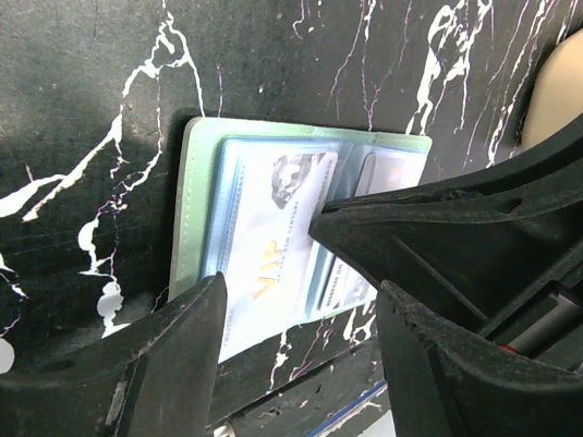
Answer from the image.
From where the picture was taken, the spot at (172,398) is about 9cm away.
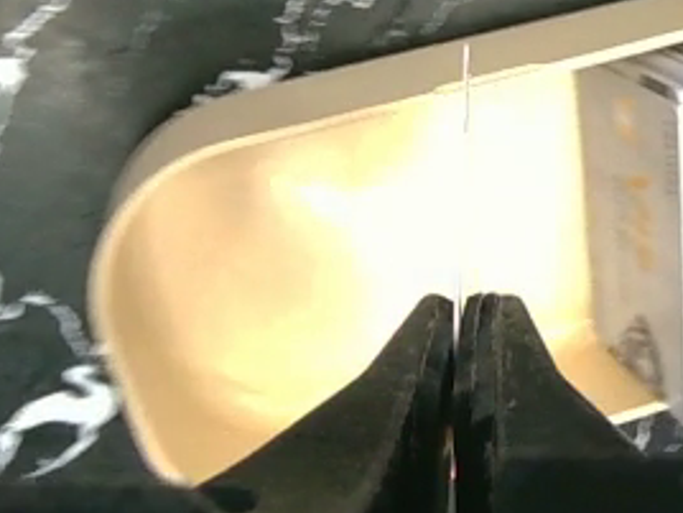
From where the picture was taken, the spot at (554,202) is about 27cm away.
